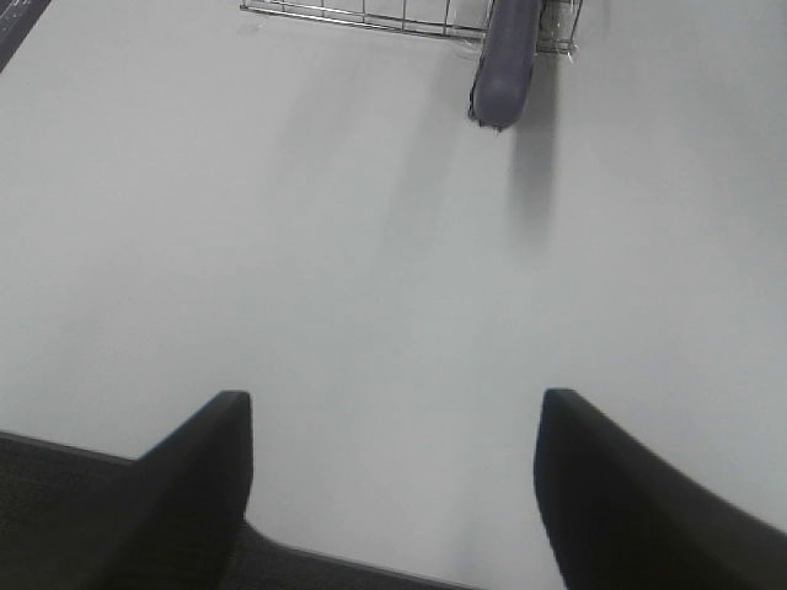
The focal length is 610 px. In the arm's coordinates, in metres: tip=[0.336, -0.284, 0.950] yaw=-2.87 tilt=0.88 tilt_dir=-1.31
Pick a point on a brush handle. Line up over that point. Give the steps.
Brush handle: at (507, 62)
Spot straight below the gripper: (377, 552)
Error right in the picture ≈ 0.063 m
Error up in the picture ≈ 0.222 m
Picture right, in the arm's axes = (cos(yaw), sin(yaw)) = (cos(-2.87), sin(-2.87)) = (-0.963, -0.268)
Picture up, in the arm's axes = (-sin(yaw), cos(yaw)) = (0.268, -0.963)
Move = error right × picture right + error up × picture up = 0.063 × (-0.963, -0.268) + 0.222 × (0.268, -0.963) = (-0.001, -0.231) m
New position = tip + move = (0.336, -0.284) + (-0.001, -0.231) = (0.335, -0.515) m
Distance to move = √((-0.001)² + (-0.231)²) = 0.231 m
Lined up to begin with (within 0.02 m)? 0.231 ≥ 0.02, so no
